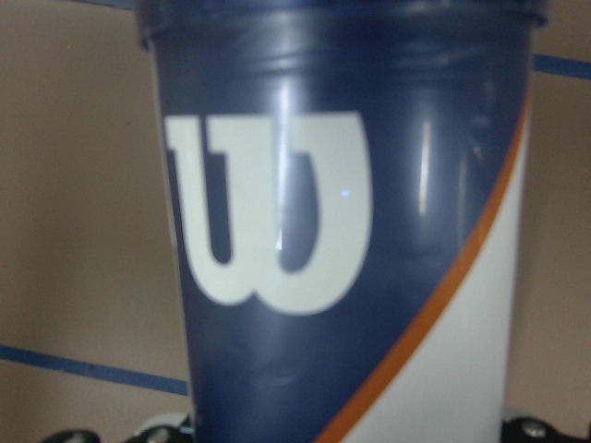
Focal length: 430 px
In this photo, of the surface at (x=328, y=15) and the surface at (x=560, y=182), the one closer to the camera is the surface at (x=328, y=15).
Going straight from the surface at (x=328, y=15) to the surface at (x=102, y=313) covers 0.248 metres.
Relative to the camera, the surface at (x=295, y=173) sits at a depth of 0.112 metres.
Measured from the camera, the surface at (x=125, y=350) is 0.282 metres away.
